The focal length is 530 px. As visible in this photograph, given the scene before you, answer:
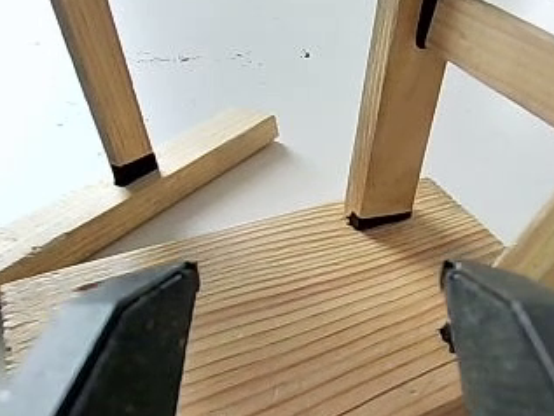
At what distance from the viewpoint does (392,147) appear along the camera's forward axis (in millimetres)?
242

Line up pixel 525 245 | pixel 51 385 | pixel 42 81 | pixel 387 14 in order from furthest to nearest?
1. pixel 42 81
2. pixel 387 14
3. pixel 525 245
4. pixel 51 385

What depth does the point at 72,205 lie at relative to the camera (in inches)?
11.50

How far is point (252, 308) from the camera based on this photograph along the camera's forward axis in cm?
21.9

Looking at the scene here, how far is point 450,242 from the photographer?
0.251 m

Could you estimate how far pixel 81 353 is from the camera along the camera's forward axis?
0.070 metres

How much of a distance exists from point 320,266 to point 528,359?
17.4 cm

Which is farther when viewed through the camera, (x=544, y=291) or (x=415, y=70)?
(x=415, y=70)

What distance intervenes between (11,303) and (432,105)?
0.642 ft

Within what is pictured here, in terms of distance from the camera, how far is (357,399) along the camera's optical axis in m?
0.185

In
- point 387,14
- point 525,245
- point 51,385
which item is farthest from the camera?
point 387,14

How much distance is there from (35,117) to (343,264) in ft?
0.866

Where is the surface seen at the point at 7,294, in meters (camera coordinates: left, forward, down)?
(0.108, 0.230, 0.036)

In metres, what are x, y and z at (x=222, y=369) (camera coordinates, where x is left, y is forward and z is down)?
(0.020, 0.196, 0.060)

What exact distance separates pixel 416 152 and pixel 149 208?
15.0 cm

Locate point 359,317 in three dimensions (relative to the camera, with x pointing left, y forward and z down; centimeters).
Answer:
(-3.4, 21.5, 4.5)

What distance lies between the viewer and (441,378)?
19.0 cm

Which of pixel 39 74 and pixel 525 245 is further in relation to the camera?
pixel 39 74

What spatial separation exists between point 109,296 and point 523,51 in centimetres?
15.8

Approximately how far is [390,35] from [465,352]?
0.159 metres

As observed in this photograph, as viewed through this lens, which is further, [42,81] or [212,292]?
[42,81]

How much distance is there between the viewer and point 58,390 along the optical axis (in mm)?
64

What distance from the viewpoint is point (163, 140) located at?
372 mm
